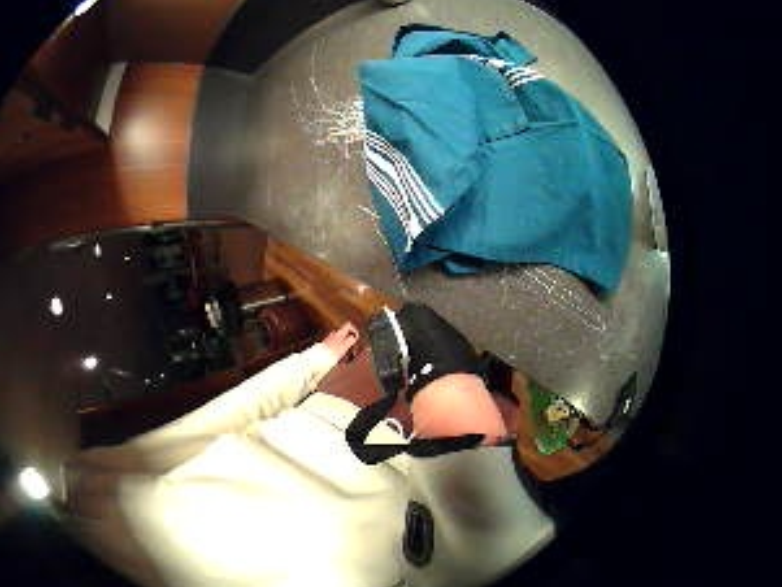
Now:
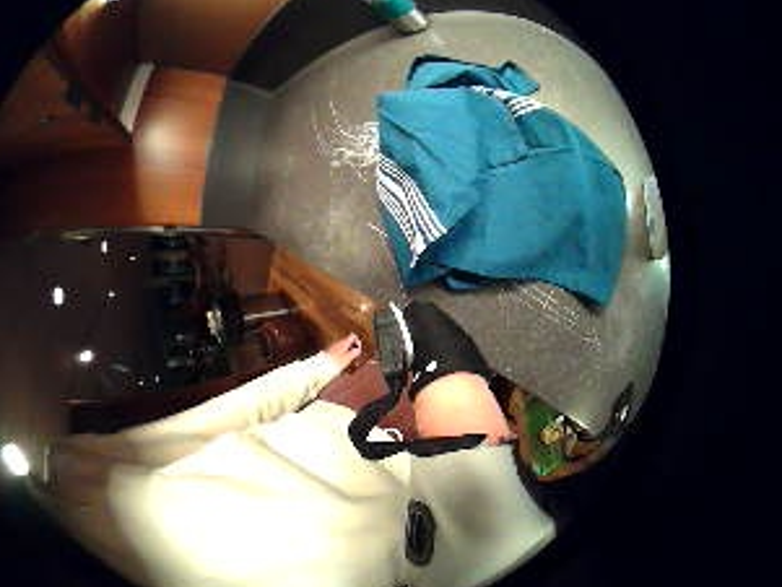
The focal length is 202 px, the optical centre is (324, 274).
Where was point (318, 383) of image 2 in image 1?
[316, 374]
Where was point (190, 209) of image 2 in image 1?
[176, 204]
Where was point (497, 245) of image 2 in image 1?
[498, 226]
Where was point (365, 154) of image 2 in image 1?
[351, 131]
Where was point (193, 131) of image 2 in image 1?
[172, 124]
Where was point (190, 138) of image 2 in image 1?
[170, 132]
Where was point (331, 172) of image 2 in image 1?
[317, 153]
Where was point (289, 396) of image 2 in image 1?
[288, 390]
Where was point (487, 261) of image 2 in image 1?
[487, 242]
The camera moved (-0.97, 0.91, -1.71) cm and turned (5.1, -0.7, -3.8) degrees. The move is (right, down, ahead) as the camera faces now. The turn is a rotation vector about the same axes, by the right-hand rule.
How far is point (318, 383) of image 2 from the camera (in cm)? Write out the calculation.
In image 1: (316, 374)
Lens distortion: too large to triangulate
Depth ≈ 33.1 cm
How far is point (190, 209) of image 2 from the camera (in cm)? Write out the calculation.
In image 1: (176, 204)
Lens distortion: too large to triangulate
Depth ≈ 66.2 cm
